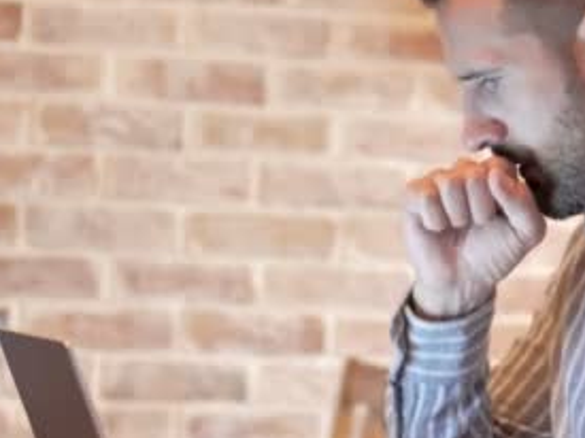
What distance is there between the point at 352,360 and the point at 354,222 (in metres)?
0.40

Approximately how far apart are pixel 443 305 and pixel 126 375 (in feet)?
6.22

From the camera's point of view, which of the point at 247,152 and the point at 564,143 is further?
the point at 247,152

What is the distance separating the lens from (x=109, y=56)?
3.73 metres

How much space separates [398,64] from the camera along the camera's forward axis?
12.5 feet

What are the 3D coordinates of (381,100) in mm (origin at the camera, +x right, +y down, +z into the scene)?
(171, -227, 3794)

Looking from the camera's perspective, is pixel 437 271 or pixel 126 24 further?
pixel 126 24

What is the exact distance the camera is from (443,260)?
6.27ft

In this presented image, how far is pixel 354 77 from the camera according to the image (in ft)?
12.4

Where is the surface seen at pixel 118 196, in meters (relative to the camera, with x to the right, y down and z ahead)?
(-0.33, -0.04, 3.73)

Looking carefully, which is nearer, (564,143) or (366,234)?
(564,143)

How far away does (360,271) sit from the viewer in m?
3.79

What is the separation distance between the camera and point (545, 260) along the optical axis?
3855 mm

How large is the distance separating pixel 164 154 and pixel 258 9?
12.9 inches

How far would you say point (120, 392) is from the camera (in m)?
3.74

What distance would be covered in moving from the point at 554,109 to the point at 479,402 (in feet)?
1.09

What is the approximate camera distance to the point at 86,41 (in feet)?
12.2

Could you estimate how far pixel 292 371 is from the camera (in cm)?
378

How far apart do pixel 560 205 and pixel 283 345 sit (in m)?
2.03

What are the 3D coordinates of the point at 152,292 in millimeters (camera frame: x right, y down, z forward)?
(-264, 139, 3740)

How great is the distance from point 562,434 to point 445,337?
0.15m
